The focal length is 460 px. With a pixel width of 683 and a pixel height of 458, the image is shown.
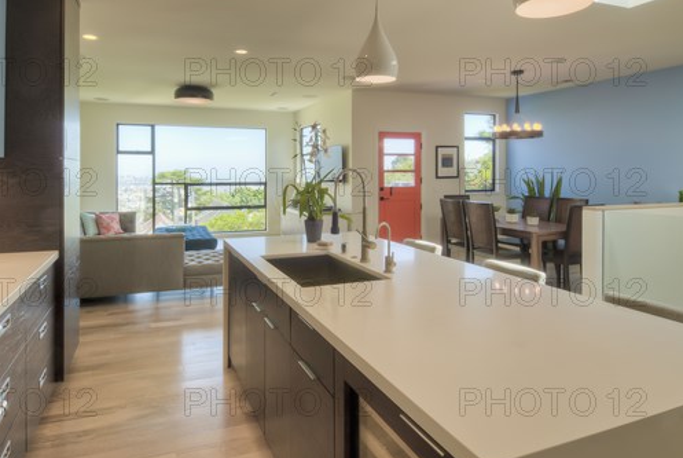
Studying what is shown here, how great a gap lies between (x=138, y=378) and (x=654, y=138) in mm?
6390

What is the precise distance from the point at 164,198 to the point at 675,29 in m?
7.57

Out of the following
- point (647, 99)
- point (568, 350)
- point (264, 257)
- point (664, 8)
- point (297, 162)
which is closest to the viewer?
point (568, 350)

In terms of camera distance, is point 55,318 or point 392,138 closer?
point 55,318

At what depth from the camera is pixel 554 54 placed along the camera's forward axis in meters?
4.98

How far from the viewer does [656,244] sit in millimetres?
3340

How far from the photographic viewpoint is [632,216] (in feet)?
10.8

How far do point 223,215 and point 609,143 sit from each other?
646 cm

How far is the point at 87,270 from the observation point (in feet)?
14.3

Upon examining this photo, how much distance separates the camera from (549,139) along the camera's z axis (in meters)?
7.43

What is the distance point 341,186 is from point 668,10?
4.52m

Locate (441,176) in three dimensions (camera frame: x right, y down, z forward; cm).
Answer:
(160, -84, 753)

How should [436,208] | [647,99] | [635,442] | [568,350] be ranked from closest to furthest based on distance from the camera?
[635,442], [568,350], [647,99], [436,208]

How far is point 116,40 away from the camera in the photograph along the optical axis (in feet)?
13.8

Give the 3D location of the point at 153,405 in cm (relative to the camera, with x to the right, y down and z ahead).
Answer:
(-109, 102, 265)

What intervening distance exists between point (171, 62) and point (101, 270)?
7.87ft

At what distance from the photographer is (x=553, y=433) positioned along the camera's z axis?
2.66 feet

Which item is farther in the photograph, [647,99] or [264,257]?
[647,99]

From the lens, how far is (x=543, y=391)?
0.96m

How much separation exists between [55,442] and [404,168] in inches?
233

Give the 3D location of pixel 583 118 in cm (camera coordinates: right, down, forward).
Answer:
(348, -159, 685)

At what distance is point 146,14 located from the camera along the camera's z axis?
11.6 ft

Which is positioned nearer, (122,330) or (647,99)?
(122,330)
